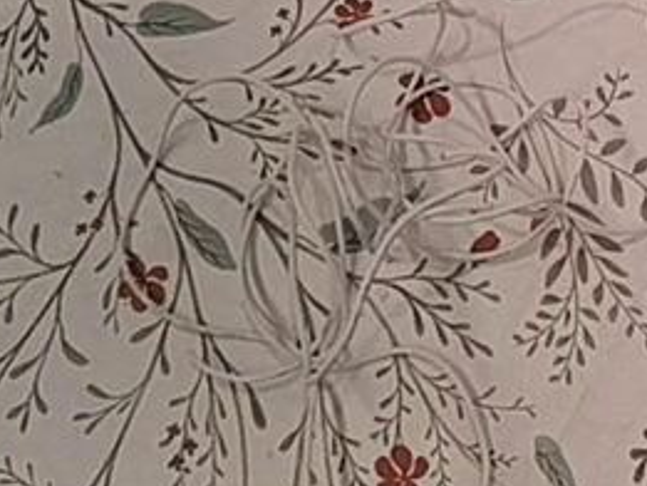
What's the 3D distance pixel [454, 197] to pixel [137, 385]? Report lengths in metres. About 0.099 m.
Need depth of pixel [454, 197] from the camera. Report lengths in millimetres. 229 mm.
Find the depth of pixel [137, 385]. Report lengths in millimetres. The depth is 222 mm.
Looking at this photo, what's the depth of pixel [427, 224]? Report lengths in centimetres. Pixel [427, 224] sits about 22.7 cm away.
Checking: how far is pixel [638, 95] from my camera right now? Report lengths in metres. Around 0.231 m.
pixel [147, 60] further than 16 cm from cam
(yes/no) Yes
